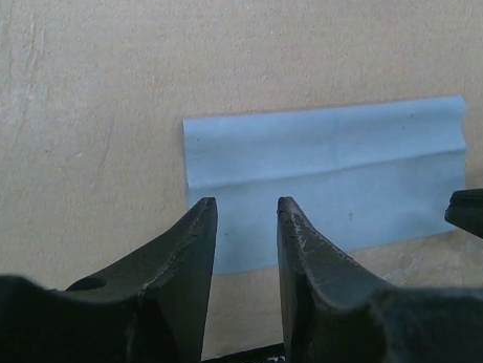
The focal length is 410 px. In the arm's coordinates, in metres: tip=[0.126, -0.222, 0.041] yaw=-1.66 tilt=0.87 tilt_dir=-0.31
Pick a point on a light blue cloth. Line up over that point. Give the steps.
Light blue cloth: at (372, 171)
Going straight down, the gripper lands at: (232, 196)
Offset right in the picture ≈ 0.067 m
Offset up in the picture ≈ 0.010 m
Picture right, in the arm's axes = (cos(yaw), sin(yaw)) = (cos(-1.66), sin(-1.66)) = (-0.089, -0.996)
Picture up, in the arm's axes = (-sin(yaw), cos(yaw)) = (0.996, -0.089)
Move = offset right × picture right + offset up × picture up = 0.067 × (-0.089, -0.996) + 0.010 × (0.996, -0.089) = (0.004, -0.068) m
Target = tip + move = (0.126, -0.222) + (0.004, -0.068) = (0.130, -0.290) m
Length of the move = √(0.004² + (-0.068)²) = 0.068 m
Lined up before the move (within 0.02 m)? 0.068 ≥ 0.02, so no
